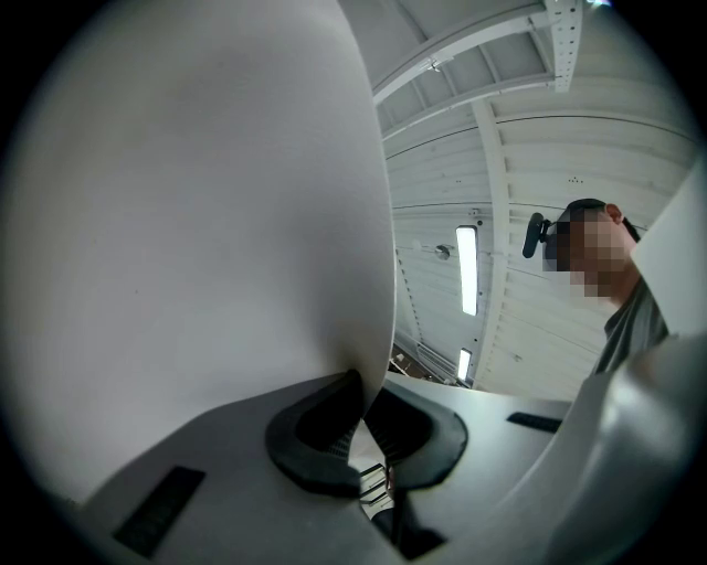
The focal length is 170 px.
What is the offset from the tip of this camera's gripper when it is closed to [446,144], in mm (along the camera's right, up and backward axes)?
(980, 1559, -1224)

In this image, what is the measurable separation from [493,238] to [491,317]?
4.087 ft

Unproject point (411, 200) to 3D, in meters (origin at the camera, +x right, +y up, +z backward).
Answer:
(0.760, 1.122, -2.015)

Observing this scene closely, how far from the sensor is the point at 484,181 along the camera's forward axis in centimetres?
134.2

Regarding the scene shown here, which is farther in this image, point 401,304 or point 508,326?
point 401,304

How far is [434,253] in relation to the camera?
2.283 meters

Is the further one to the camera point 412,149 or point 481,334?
point 481,334

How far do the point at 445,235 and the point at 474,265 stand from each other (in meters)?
0.558

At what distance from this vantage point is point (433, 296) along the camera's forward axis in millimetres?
2756

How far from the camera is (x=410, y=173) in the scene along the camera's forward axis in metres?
1.796

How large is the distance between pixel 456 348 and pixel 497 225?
2538 mm

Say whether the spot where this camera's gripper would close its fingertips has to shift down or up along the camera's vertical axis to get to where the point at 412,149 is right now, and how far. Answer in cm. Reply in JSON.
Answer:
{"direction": "up", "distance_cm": 164.0}

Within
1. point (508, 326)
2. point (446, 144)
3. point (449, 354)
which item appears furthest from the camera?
point (449, 354)

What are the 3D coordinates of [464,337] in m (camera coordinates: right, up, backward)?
(2.081, -0.989, -2.749)

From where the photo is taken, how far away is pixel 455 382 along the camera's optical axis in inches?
135.47

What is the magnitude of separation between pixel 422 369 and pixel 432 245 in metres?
3.434

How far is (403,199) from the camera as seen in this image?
206.7 centimetres

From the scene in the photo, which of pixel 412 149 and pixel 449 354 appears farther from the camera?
pixel 449 354

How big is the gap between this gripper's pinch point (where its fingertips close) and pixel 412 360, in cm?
487.7

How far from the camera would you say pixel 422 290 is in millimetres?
2850

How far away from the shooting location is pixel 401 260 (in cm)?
276.2

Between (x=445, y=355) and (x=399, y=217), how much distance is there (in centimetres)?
315.5

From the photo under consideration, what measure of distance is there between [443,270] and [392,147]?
184.4 centimetres

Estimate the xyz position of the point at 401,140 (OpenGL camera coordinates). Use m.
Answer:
(0.555, 1.690, -1.561)

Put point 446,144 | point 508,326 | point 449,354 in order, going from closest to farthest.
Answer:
point 446,144 < point 508,326 < point 449,354

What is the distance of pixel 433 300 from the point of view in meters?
2.801
